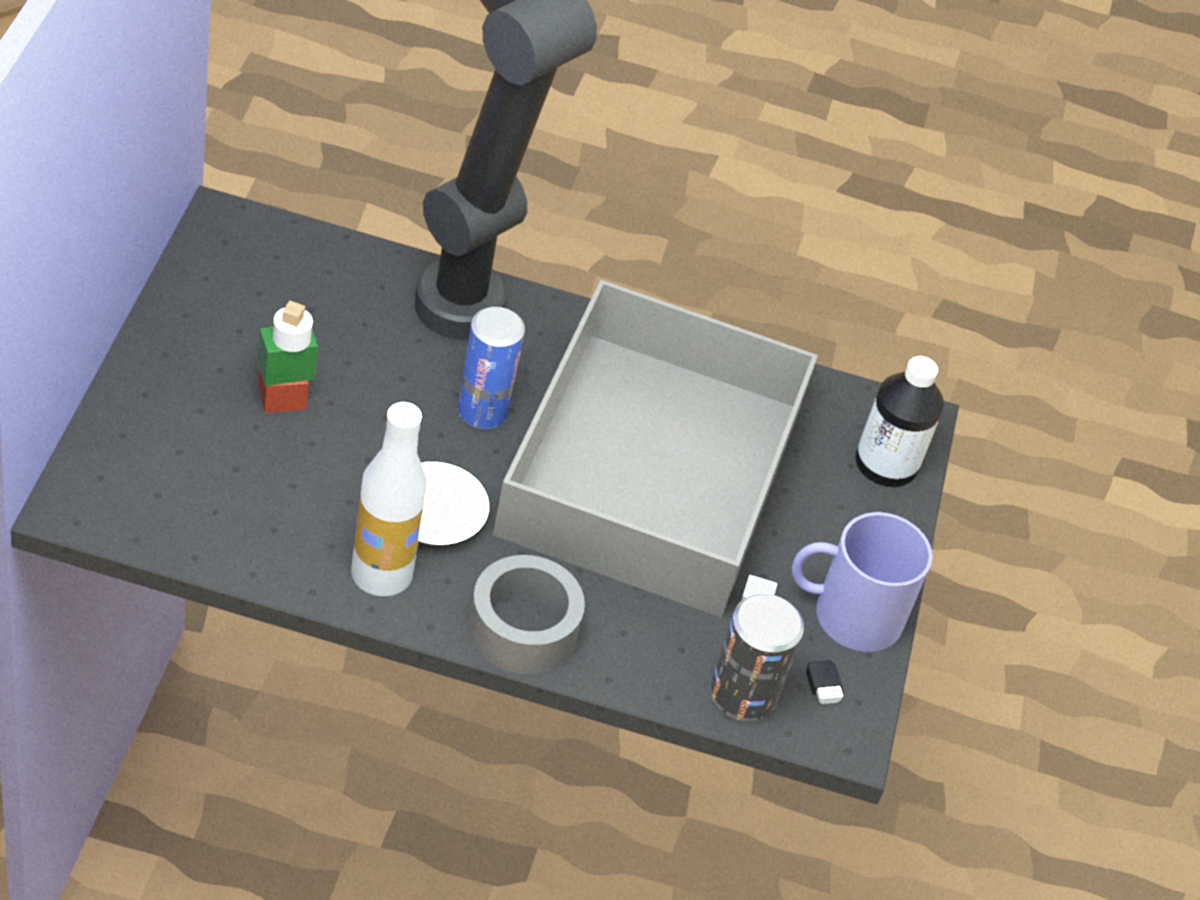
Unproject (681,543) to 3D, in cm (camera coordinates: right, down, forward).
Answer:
(7.8, 9.0, 227.4)

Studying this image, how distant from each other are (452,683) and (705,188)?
112.6cm

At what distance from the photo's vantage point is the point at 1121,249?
13.312ft

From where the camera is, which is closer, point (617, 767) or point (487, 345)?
point (487, 345)

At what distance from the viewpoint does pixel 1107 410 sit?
379.9 cm

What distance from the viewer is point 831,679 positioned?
2.284 metres

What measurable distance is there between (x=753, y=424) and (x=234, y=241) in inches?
23.37

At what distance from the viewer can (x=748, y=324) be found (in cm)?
379.8

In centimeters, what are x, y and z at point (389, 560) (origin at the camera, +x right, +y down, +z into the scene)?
(-19.9, 10.4, 223.9)

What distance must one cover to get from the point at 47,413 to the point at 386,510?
357mm

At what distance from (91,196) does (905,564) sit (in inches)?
33.84

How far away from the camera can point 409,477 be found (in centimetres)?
216.7

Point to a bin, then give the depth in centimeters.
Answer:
(655, 447), 245.6 centimeters

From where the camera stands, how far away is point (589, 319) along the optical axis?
2472 millimetres

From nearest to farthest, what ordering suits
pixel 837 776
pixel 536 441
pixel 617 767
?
pixel 837 776
pixel 536 441
pixel 617 767

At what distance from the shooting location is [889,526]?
231.6 centimetres

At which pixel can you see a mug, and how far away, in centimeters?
[860, 597], 227.2 centimeters

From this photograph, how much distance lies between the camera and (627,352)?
8.327 ft
